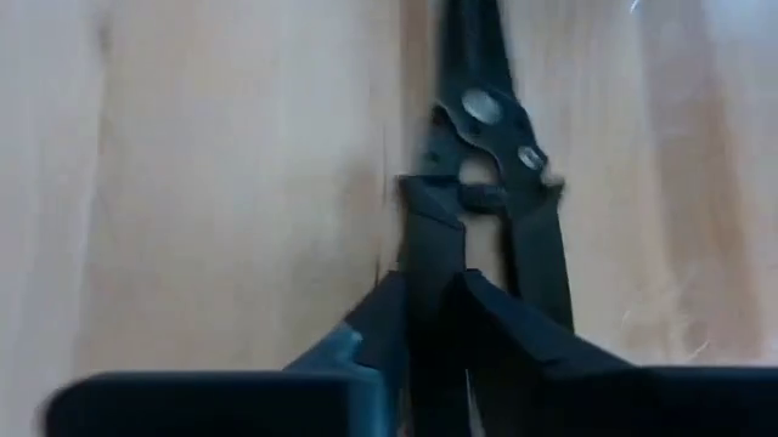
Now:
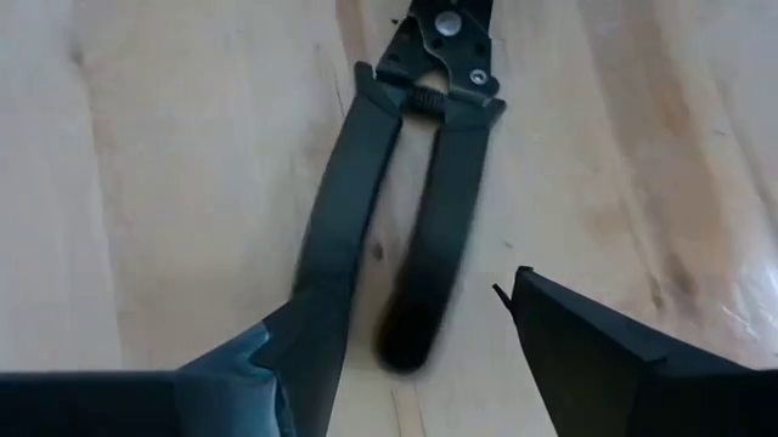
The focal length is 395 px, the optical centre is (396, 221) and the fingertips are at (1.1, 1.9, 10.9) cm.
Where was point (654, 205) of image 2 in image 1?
[695, 333]
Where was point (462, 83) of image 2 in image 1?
[513, 167]
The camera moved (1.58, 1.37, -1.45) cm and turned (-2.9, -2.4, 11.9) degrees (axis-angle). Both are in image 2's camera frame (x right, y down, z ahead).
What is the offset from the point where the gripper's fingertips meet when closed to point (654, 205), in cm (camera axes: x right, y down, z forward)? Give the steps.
Same point in image 1: (695, 333)
Lens distortion: small
Without the rotation = (695, 333) rotated by (2.9, 2.4, -11.9) degrees = (734, 248)
Disparity in x = 734 - 654 = 80 px
Pixels from centre = 734 - 396 = 338 px
Depth = (focal length · move right - pixels from centre · move ahead) / disparity = (395 · 1.58 - 338 · (-1.45)) / 80 = (624.1 - (-490.1)) / 80 = 1114.2 / 80 = 13.9 cm
Right of the camera = (x - centre x) · depth / focal length = (654 - 396) · 13.9 / 395 = 9.1 cm
Down from the camera = (y - centre y) · depth / focal length = (205 - 221) · 13.9 / 395 = -0.6 cm
Offset = (right, down, depth) - fingertips = (9.1, -0.6, 13.9) - (1.1, 1.9, 10.9) = (8.0, -2.5, 3.0) cm
Would closing now pinch that exact spot? no
